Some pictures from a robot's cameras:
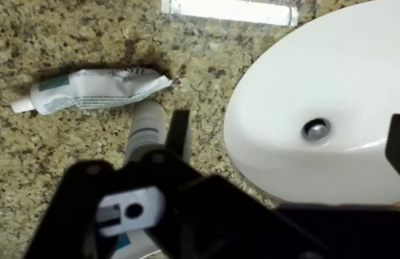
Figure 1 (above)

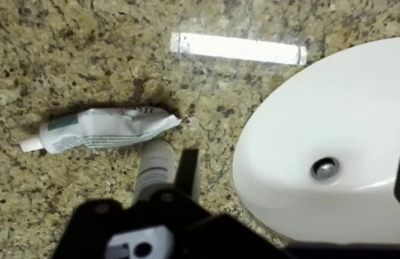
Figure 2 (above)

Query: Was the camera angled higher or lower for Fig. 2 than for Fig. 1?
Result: higher
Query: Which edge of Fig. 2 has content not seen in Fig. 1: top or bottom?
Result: top
